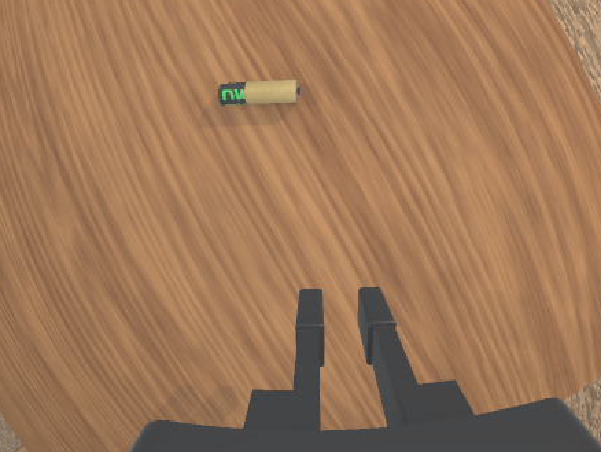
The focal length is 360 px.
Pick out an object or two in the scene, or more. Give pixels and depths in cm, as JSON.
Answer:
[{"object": "battery", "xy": [260, 92], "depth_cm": 20.9}]

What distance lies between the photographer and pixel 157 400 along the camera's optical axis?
0.289 m

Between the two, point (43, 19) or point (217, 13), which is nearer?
point (217, 13)

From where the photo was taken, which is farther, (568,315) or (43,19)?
(43,19)

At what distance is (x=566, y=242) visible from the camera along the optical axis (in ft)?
0.682

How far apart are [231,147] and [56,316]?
246mm

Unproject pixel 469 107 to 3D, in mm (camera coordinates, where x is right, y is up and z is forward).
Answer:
(107, 73, 203)

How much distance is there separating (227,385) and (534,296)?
0.244 meters

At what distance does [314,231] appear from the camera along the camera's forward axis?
0.235 metres

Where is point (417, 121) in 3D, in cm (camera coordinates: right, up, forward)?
(7.3, 6.4, 21.1)

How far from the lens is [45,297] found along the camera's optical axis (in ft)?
0.955

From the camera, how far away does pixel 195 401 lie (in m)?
0.281

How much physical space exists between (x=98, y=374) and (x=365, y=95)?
0.339m

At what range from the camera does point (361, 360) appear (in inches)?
9.76

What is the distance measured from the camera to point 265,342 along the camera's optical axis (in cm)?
25.7

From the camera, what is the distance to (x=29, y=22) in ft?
0.792

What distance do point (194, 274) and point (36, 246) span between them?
0.175 m
